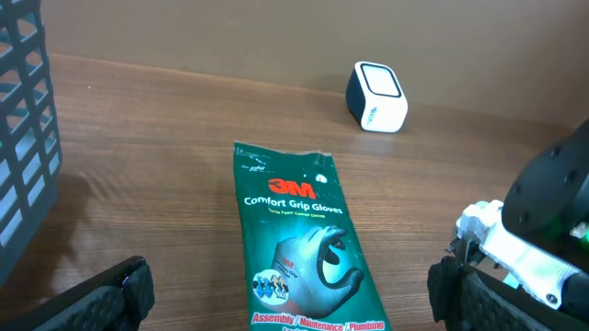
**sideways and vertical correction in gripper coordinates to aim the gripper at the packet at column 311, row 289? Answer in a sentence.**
The sideways and vertical offset from the gripper's axis to the packet at column 311, row 289 is 1.4 centimetres right and 12.9 centimetres down.

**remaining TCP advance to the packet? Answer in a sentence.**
The packet lies ahead of the gripper tips, along the gripper axis, by 10.8 centimetres.

